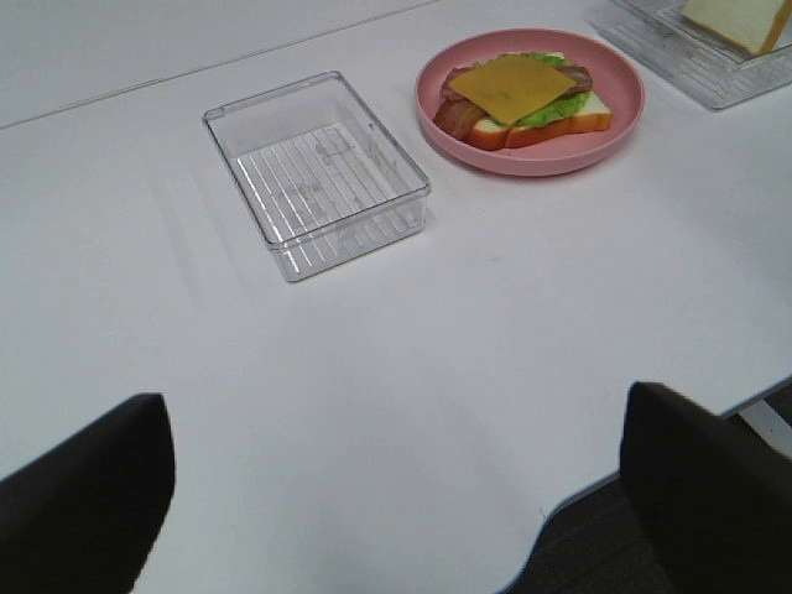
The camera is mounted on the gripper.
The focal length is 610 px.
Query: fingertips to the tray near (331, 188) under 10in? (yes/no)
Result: No.
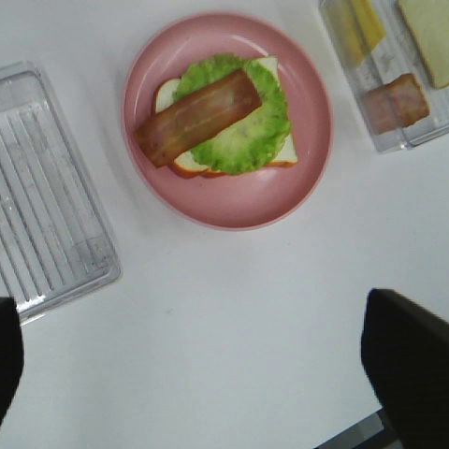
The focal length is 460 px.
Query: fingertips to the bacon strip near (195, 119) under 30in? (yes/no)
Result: Yes.
